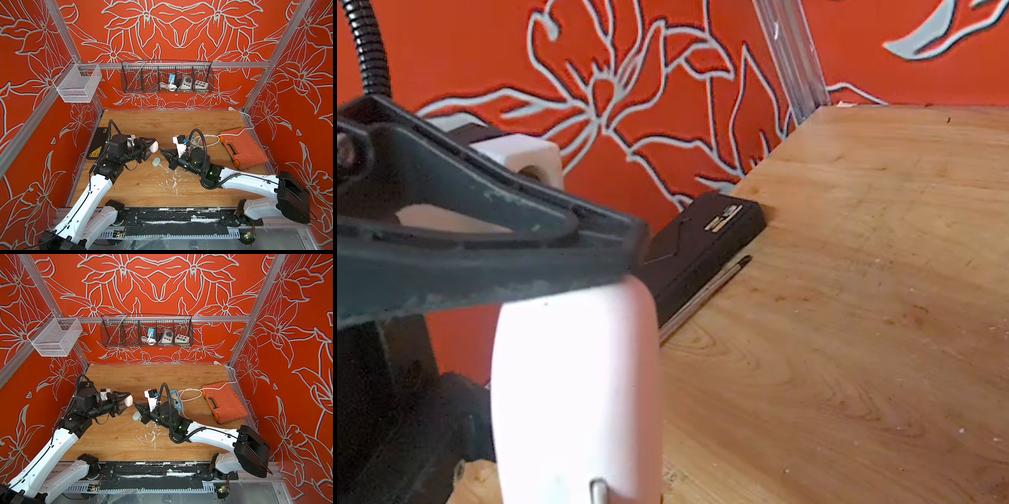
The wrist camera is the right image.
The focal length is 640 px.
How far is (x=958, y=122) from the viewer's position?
65.5cm

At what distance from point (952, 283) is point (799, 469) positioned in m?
0.179

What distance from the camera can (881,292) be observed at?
0.515 m

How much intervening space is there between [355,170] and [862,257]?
19.03 inches

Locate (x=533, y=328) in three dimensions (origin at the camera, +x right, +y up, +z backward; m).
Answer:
(-0.025, -0.013, -0.111)

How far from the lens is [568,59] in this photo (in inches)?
25.78

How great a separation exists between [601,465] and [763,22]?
29.87 inches

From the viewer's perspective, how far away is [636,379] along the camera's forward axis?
0.365 ft

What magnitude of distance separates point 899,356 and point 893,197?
0.630 ft

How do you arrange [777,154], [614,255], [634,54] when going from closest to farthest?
[614,255] < [634,54] < [777,154]

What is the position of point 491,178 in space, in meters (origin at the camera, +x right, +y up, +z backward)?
(-0.038, 0.014, -0.131)

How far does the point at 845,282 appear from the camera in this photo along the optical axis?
0.543 m

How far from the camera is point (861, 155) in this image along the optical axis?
0.684m

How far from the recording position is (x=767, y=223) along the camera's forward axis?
661 millimetres

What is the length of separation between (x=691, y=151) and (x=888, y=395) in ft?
1.338

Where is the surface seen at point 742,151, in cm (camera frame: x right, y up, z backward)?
(8.2, 11.5, -81.8)

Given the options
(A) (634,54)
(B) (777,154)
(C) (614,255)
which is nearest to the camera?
(C) (614,255)

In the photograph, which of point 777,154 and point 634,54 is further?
point 777,154

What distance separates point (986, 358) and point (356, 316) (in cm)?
41.3

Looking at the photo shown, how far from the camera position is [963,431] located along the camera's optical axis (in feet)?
1.291

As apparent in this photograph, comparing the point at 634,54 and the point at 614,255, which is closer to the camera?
the point at 614,255

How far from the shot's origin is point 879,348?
470 millimetres
